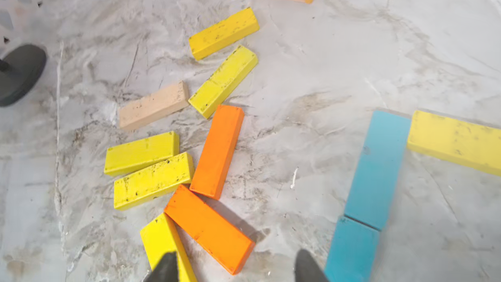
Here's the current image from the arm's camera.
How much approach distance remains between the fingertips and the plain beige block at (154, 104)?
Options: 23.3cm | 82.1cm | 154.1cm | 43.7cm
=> 23.3cm
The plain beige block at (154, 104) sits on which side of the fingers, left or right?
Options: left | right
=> left
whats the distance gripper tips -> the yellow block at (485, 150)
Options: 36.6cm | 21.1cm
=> 21.1cm
